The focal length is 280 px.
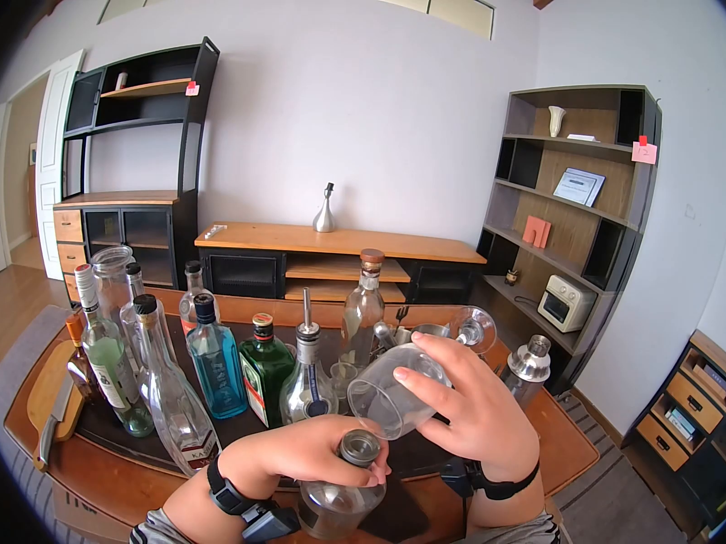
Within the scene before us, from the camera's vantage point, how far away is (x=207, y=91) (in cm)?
127.4

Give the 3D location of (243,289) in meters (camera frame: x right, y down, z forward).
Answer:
(-0.688, 0.100, 1.501)

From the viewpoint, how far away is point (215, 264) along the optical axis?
4.549 feet

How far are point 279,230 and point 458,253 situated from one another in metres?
1.196

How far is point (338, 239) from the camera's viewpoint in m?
1.743

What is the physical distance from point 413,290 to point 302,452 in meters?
1.629

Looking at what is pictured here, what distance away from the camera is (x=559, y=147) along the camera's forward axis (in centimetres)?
147.5

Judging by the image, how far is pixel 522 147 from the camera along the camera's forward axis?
1.725 metres

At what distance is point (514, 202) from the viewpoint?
2.065 m

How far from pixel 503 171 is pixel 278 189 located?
166.2cm

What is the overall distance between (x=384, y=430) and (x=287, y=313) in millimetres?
599

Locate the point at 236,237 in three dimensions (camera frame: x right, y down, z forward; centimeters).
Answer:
(-69.3, -18.1, 140.2)

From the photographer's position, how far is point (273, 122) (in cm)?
154.1

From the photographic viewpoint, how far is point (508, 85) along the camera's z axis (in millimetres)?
1560

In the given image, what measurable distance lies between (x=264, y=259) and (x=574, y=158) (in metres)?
2.113

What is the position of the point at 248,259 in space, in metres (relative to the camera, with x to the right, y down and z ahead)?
(-0.623, -0.063, 1.421)

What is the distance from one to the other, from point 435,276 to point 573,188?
116.2 centimetres

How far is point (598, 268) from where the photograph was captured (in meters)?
1.470
